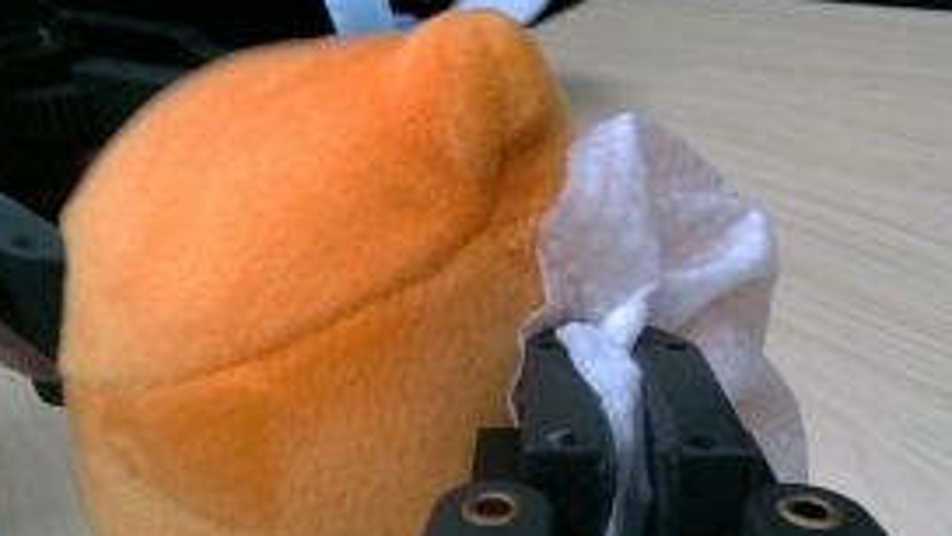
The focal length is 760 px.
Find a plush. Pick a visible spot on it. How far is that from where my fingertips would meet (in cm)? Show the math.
Where the fingertips would meet: pixel (588, 373), depth ≈ 11.2 cm
Plush: pixel (309, 204), depth ≈ 11.9 cm
Forward = object depth − fingertip depth = 11.9 − 11.2 = 0.7 cm
Right of the fingertips ≈ -4.3 cm
Down from the fingertips ≈ -2.6 cm
Distance = √(forward² + right² + down²) = √(0.7² + (-4.3)² + (-2.6)²) = 5.1 cm
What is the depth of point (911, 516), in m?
0.225
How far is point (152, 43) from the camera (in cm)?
19.8
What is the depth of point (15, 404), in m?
0.388
